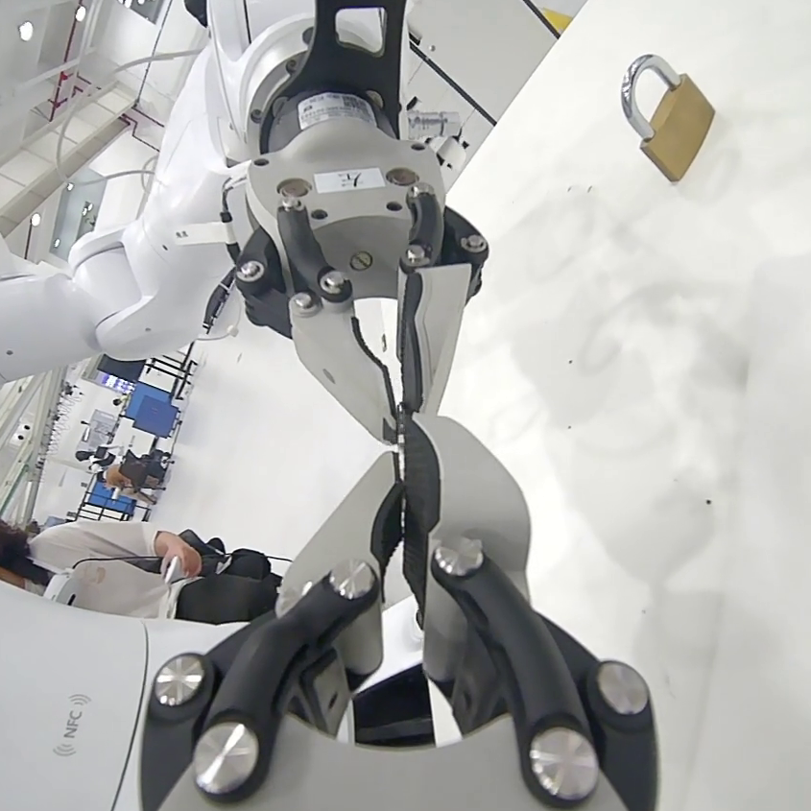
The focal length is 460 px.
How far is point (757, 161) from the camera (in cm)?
22.1
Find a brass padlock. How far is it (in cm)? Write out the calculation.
Location: (670, 112)
Edge pixels: (639, 136), (696, 85)
Apparent size = sqrt((696 - 639)**2 + (136 - 85)**2) = 76 px
Real size ~ 4.3 cm
Distance = focal length * real size / apparent size = 460 * 4.3 / 76 = 26.0 cm
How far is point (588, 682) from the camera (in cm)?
7.1
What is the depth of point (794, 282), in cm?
18.8
